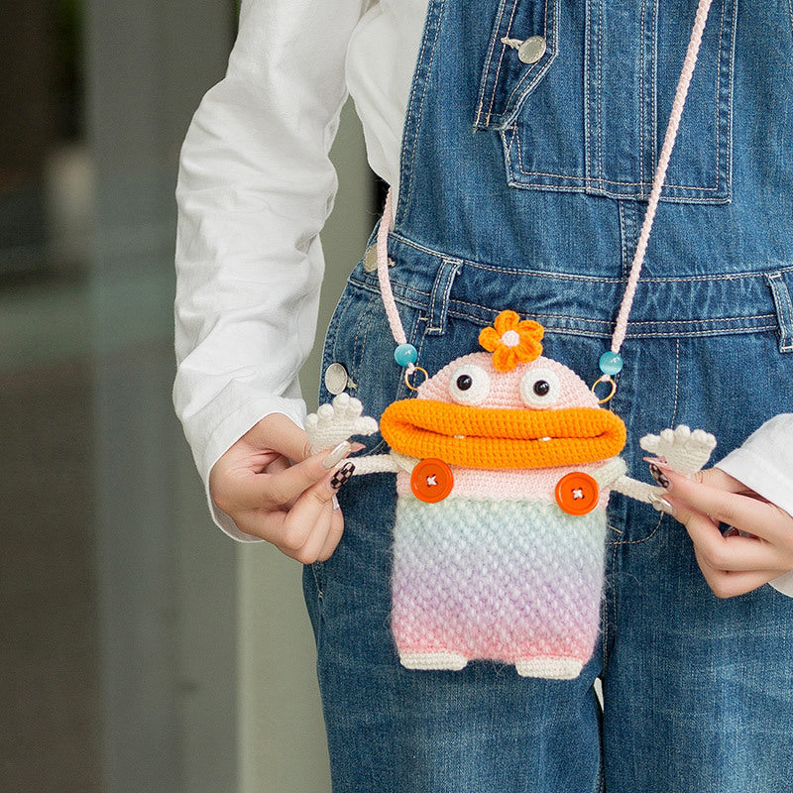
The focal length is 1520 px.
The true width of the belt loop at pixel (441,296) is 1.1 centimeters.
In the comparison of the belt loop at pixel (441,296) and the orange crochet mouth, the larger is the orange crochet mouth.
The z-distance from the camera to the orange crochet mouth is 86.4 centimeters.
